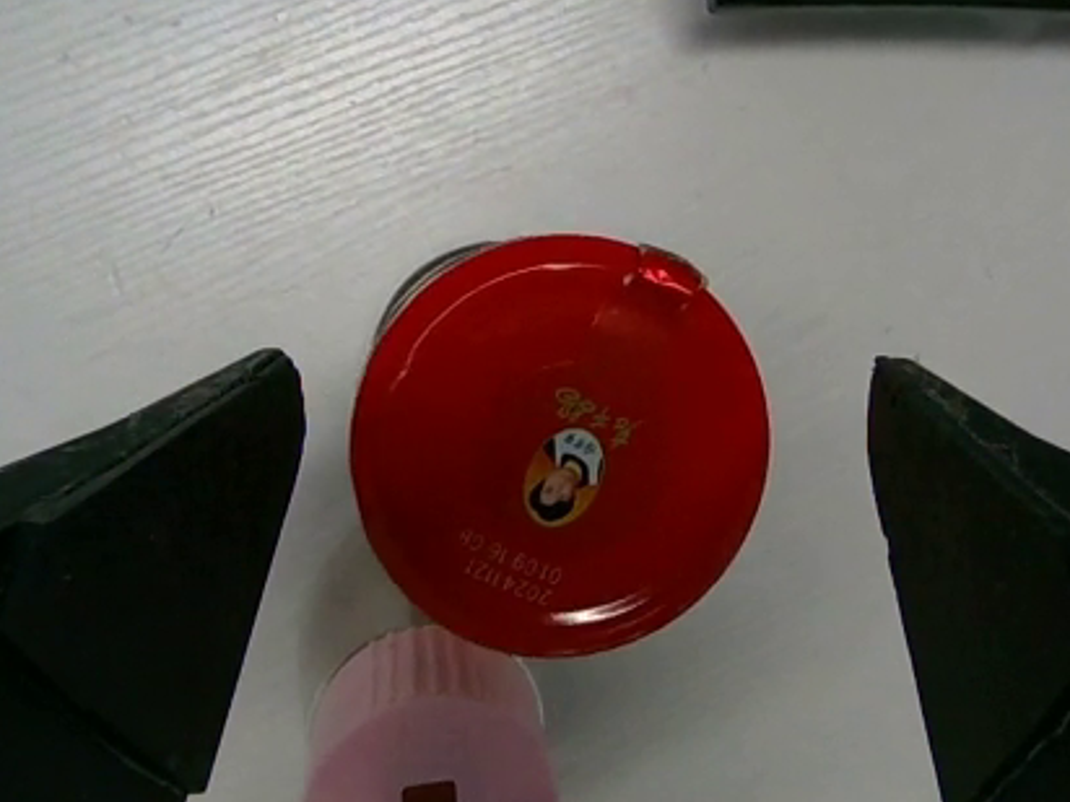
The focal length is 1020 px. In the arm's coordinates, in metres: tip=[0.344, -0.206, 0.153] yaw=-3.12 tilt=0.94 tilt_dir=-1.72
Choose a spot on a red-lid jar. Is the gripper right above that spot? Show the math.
Red-lid jar: at (564, 413)
Where the gripper would land: (575, 374)
Gap right in the picture ≈ -0.001 m
Gap up in the picture ≈ -0.006 m
Picture right, in the arm's axes = (cos(yaw), sin(yaw)) = (cos(-3.12), sin(-3.12)) = (-1.000, -0.022)
Picture up, in the arm's axes = (-sin(yaw), cos(yaw)) = (0.022, -1.000)
Move = gap right · picture right + gap up · picture up = -0.001 · (-1.000, -0.022) + (-0.006) · (0.022, -1.000) = (0.001, 0.006) m
New position = tip + move = (0.344, -0.206) + (0.001, 0.006) = (0.345, -0.200) m
Distance to move = √(0.001² + 0.006²) = 0.006 m
Lined up (within 0.02 m)? 0.006 < 0.02, so yes
